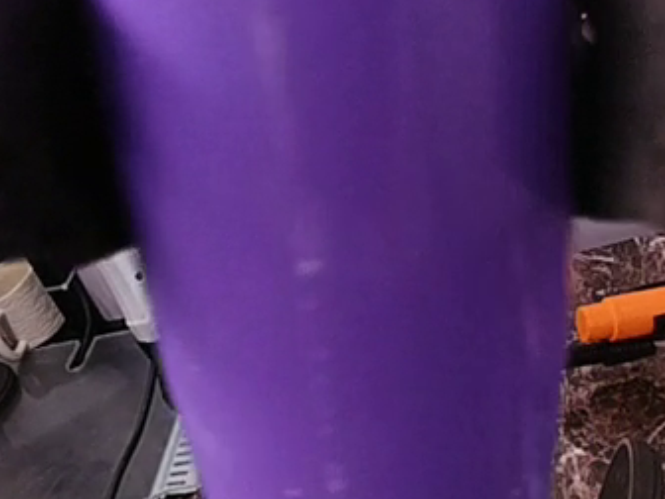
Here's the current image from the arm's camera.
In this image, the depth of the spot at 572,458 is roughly 0.43 m.
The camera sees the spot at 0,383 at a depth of 0.71 m.
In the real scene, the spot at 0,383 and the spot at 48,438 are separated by 0.13 m, point to point.
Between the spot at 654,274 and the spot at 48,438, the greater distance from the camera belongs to the spot at 48,438.
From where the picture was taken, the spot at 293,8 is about 0.03 m away.
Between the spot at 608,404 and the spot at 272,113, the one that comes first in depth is the spot at 272,113.
